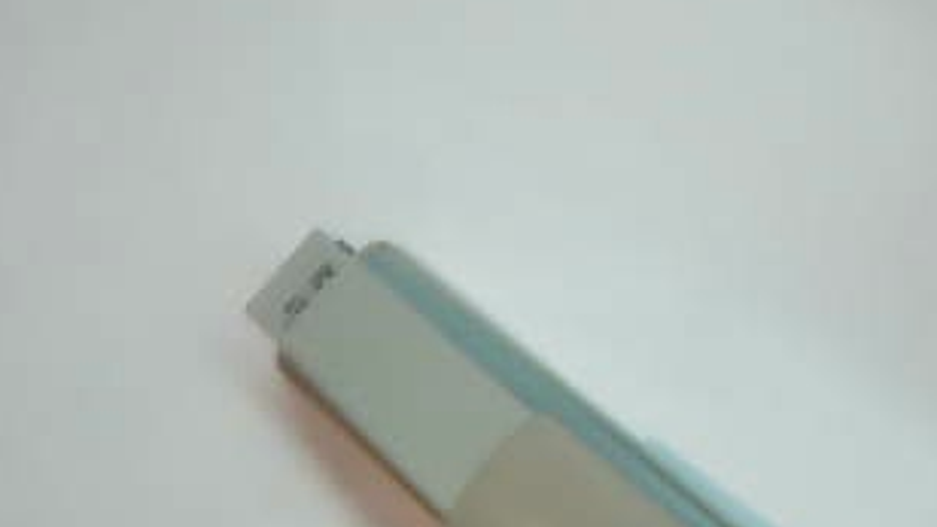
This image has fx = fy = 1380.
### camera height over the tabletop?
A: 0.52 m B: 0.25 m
B: 0.25 m

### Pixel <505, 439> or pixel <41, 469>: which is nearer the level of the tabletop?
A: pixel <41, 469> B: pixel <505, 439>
A: pixel <41, 469>

